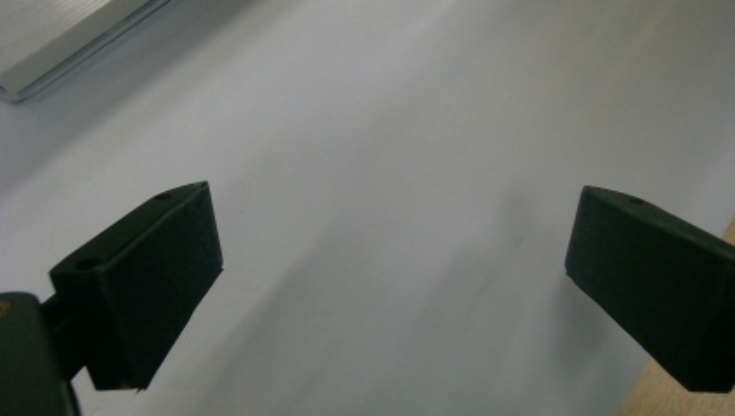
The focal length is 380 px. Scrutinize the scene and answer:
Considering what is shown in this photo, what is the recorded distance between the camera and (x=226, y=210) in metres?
0.137

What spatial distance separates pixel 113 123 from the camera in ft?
0.529

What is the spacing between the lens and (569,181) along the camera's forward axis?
0.129 metres

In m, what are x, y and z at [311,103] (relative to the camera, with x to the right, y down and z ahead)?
(-0.023, -0.043, 0.155)

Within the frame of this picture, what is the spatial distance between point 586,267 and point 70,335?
0.099 meters

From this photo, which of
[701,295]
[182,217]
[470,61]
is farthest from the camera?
[470,61]

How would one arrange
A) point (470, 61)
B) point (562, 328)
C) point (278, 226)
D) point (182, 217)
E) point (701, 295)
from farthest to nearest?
point (470, 61) > point (278, 226) > point (562, 328) > point (182, 217) > point (701, 295)

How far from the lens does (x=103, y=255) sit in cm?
6.2

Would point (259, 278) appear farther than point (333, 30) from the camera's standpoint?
No

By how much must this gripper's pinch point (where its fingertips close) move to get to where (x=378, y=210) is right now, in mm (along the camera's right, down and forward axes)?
(-6, -1, 20)

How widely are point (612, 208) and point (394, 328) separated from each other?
0.067 metres

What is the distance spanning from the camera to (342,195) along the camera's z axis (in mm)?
136

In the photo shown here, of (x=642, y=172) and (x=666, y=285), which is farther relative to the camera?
(x=642, y=172)

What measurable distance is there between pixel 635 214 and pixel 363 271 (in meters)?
0.076

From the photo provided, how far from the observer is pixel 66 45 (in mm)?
169

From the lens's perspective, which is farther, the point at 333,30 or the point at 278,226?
the point at 333,30

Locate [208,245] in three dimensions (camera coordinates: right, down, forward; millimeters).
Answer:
(-38, 9, 90)

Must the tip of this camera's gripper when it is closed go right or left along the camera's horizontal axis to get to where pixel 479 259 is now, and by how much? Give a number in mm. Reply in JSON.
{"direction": "right", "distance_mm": 26}

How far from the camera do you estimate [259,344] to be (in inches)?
4.55

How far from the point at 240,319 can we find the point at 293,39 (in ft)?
0.411

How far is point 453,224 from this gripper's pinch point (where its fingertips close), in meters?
0.024

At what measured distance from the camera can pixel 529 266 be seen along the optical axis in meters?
0.118

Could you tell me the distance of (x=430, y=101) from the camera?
0.150 metres

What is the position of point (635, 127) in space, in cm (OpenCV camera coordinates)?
(9.7, -2.9, 13.6)

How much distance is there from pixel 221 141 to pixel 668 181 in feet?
0.536

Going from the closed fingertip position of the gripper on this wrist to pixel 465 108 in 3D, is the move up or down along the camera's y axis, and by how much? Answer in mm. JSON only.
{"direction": "up", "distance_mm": 41}

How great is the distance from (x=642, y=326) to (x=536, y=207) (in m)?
0.062
